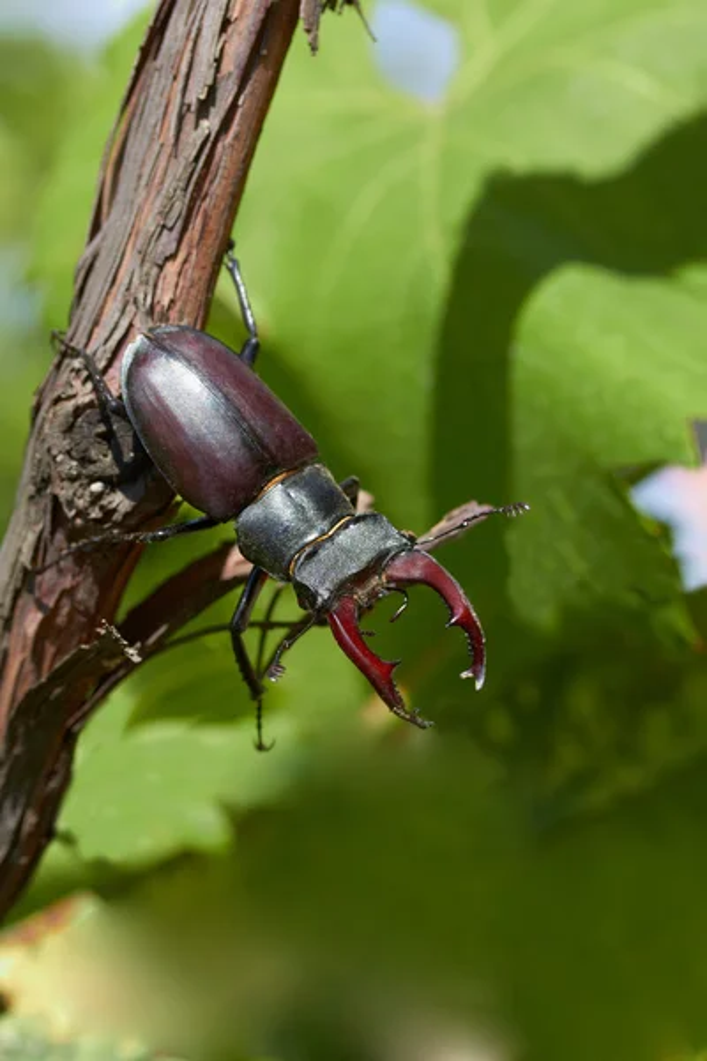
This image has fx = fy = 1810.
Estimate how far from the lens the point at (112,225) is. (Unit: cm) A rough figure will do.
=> 19cm
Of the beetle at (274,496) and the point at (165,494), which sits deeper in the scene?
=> the beetle at (274,496)
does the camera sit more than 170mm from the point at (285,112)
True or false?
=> true
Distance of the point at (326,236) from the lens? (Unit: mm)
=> 281mm
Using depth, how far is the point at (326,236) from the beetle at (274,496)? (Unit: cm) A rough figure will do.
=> 6cm
